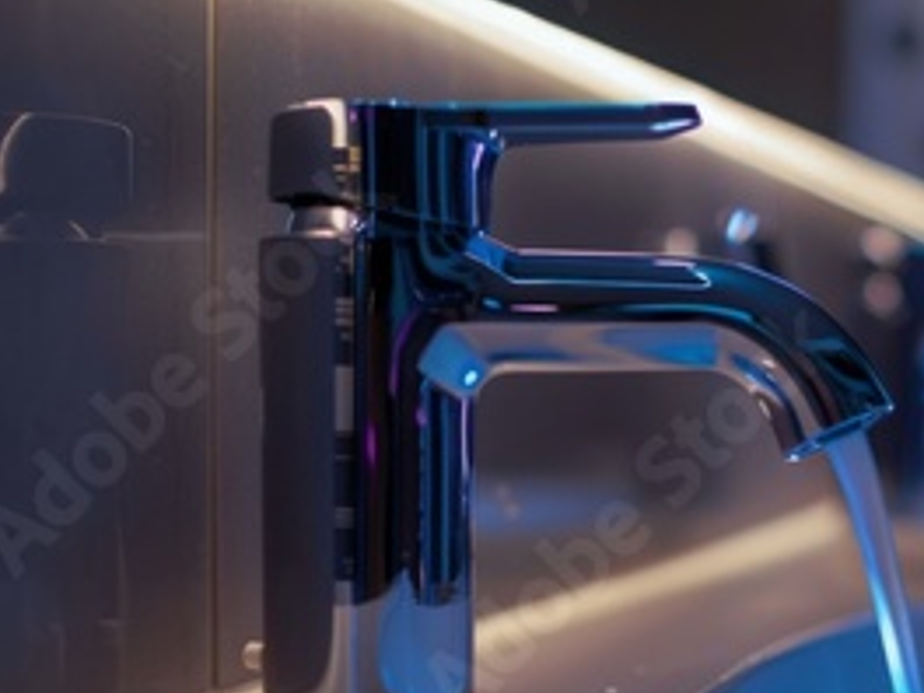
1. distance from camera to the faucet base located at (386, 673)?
Approximately 61.9 cm
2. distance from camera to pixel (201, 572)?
Approximately 66.7 cm
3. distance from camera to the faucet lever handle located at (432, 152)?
Approximately 60.0 cm
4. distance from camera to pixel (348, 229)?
Approximately 60.3 cm
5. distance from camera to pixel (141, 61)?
Approximately 63.5 cm
